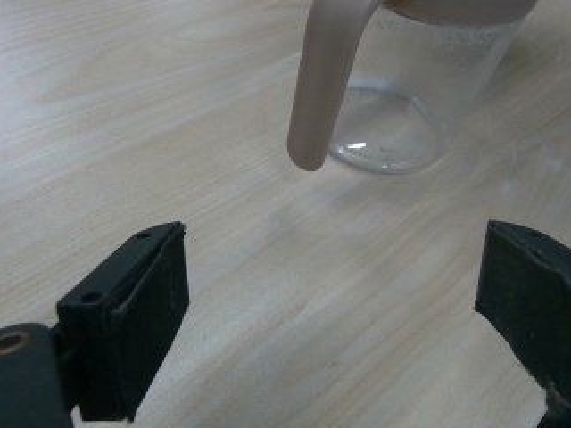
The front-to-back separation from point (131, 355) back to point (395, 312) is 7.5 centimeters.
Taking depth into account, point (372, 252) and point (298, 327) are 4.5 centimeters apart.
Given point (372, 252) and point (298, 327), the farther one from the lens is point (372, 252).
Point (202, 56) sits deeper in the scene than point (368, 402), by 10.5 centimeters.
Relative to the camera, point (79, 66) sits at a depth of 21.4 centimeters.
